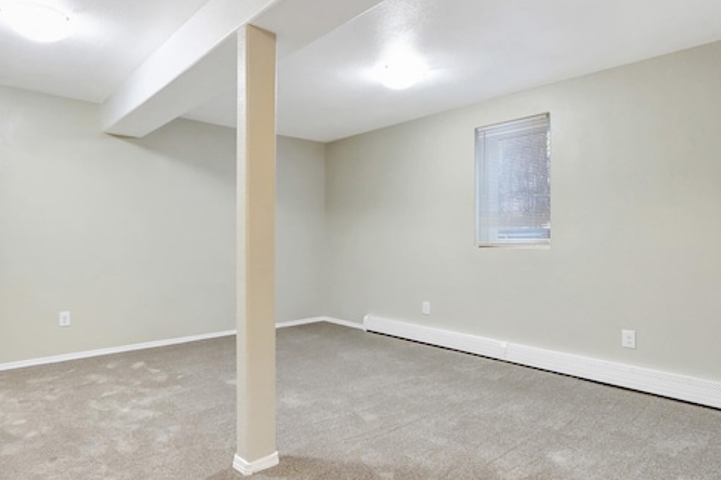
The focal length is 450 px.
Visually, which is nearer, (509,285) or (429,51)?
(429,51)

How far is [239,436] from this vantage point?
2.11m

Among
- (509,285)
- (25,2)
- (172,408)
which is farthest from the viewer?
(509,285)

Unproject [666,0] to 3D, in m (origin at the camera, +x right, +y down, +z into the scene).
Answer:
(1.64, -1.29, 2.55)

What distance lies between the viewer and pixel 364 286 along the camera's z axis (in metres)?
5.51

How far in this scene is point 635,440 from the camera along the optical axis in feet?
8.42

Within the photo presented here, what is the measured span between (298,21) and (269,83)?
31 centimetres

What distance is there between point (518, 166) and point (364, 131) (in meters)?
2.01

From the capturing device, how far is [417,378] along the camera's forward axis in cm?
359

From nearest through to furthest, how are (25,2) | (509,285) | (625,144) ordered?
(25,2)
(625,144)
(509,285)

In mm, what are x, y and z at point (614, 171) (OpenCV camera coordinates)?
(1912, -523, 3550)

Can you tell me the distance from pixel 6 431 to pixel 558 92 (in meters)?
4.54

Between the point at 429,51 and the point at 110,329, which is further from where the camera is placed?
the point at 110,329

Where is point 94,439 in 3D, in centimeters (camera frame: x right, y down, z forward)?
(-145, 109, 235)

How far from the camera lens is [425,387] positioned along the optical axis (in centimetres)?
337

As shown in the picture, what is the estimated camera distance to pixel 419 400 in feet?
10.1

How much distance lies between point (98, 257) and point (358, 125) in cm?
306

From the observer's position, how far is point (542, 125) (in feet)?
13.1

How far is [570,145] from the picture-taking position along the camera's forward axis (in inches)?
149

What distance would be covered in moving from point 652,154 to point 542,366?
1.84 metres

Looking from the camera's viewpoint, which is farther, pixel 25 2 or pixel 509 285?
pixel 509 285

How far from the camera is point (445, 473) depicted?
6.98 ft

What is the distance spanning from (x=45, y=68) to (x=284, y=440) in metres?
3.22
